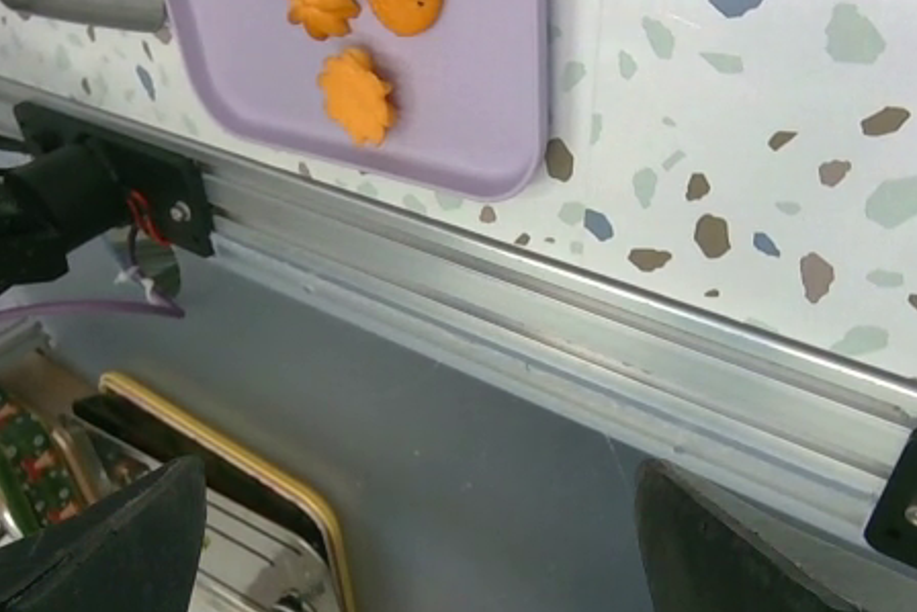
### Looking at the image, does the tray at (465, 138) sit to the right of the end effector? Answer in JSON.
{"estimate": true}

### What is the depth gap between the gripper fingertips and the tray at (465, 138), along the approach direction only, in centimetres? Round it. Answer in JSON.
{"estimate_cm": 23}

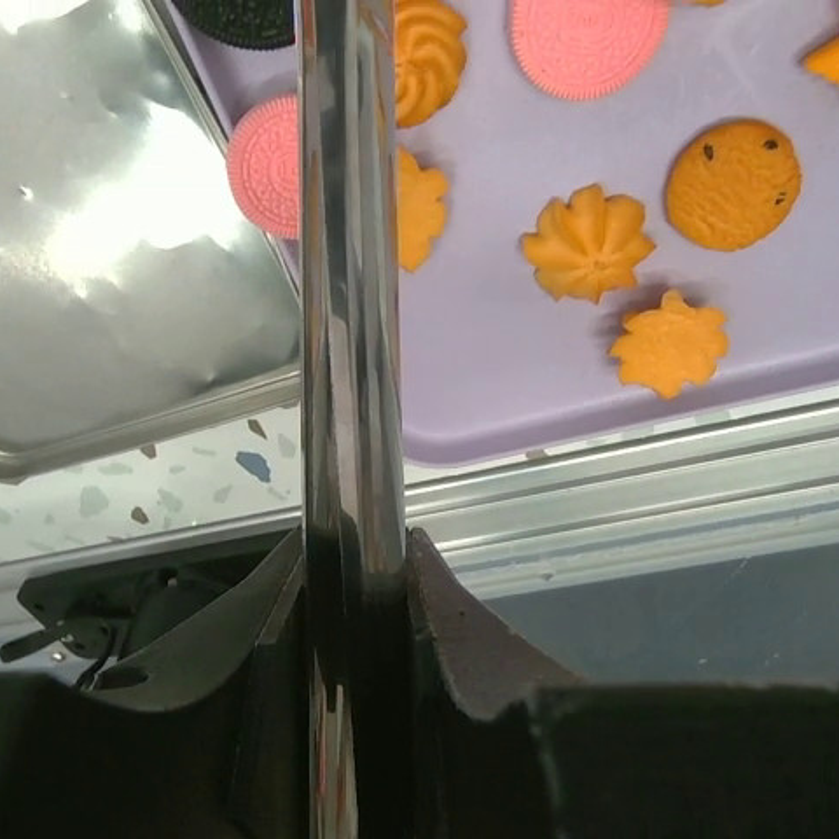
### Looking at the image, does the round chip cookie at (731, 191) sit to the right of the end effector? Answer in JSON.
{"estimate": true}

### What is the depth gap between the gripper fingertips and the lilac tray at (511, 374), along the approach direction only, in centimetres? Round it. Answer in JSON.
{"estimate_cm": 12}

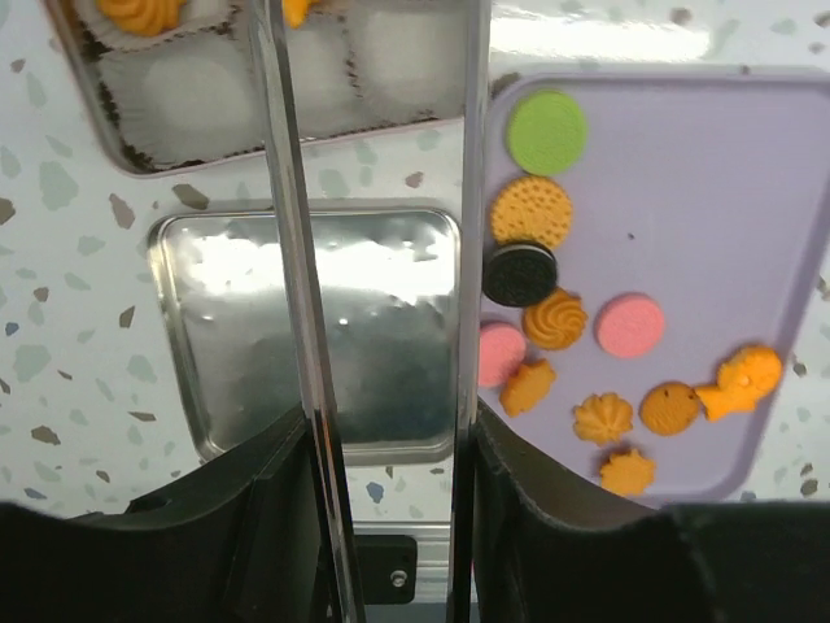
### Looking at the image, does the pink cookie at (629, 325) sit to the right of the end effector? Answer in JSON.
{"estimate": true}

### What is the depth gap between the gripper fingertips and the orange flower cookie at (528, 386), along the approach direction only, in centimetres? Round it. Answer in JSON.
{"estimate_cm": 10}

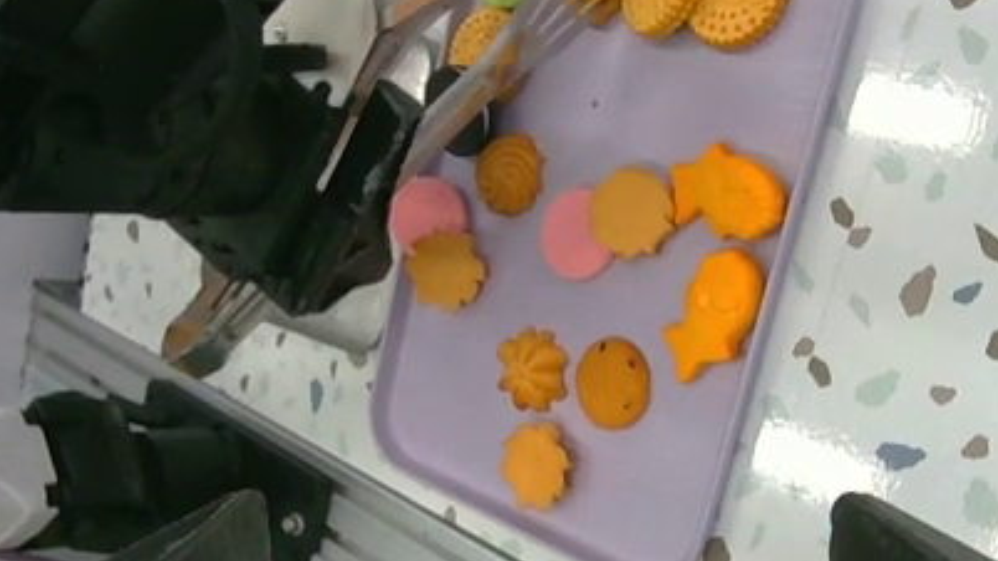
### Looking at the image, does the round chip cookie at (743, 3) sit to the right of the end effector? Answer in JSON.
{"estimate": true}

### What is the depth gap between the gripper fingertips and the lilac tray at (621, 98), along the approach direction only, in centimetres? Round it. Answer in JSON.
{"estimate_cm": 32}

